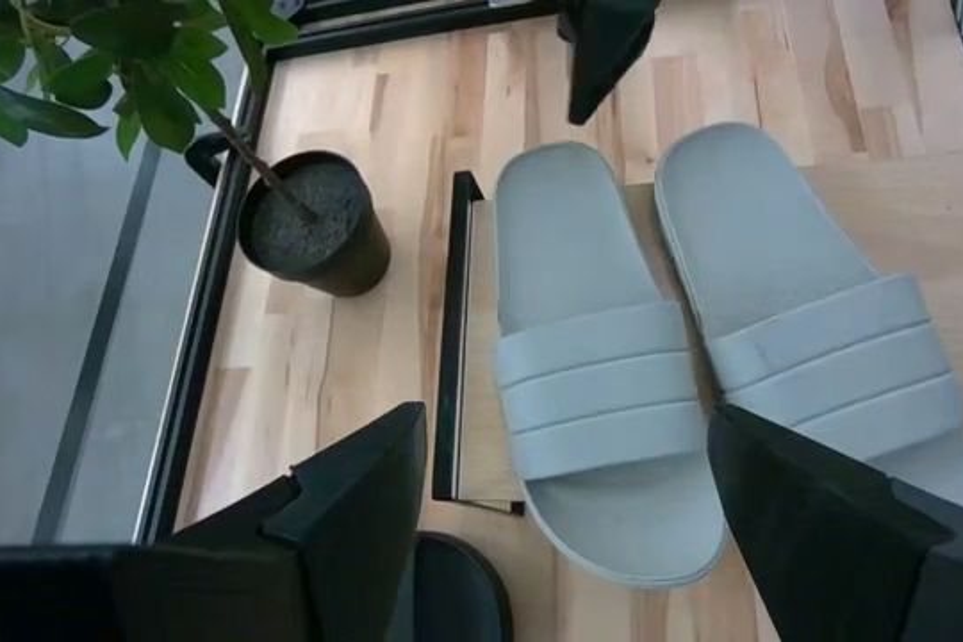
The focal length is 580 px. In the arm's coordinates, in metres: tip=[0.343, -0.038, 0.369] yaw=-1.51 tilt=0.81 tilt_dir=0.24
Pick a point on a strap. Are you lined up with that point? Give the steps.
Strap: pixel (851, 377)
Spot straight below the gripper: (613, 532)
Gap right in the picture: about 0.111 m
Gap up in the picture: about 0.060 m
Picture right, in the arm's axes = (cos(yaw), sin(yaw)) = (cos(-1.51), sin(-1.51)) = (0.061, -0.998)
Picture up, in the arm's axes = (-sin(yaw), cos(yaw)) = (0.998, 0.061)
Move = gap right * picture right + gap up * picture up = 0.111 * (0.061, -0.998) + 0.060 * (0.998, 0.061) = (0.067, -0.107) m
New position = tip + move = (0.343, -0.038) + (0.067, -0.107) = (0.410, -0.145) m
Distance to move = sqrt(0.067^2 + (-0.107)^2) = 0.126 m
Lined up (within 0.02 m)? 0.126 >= 0.02, so no
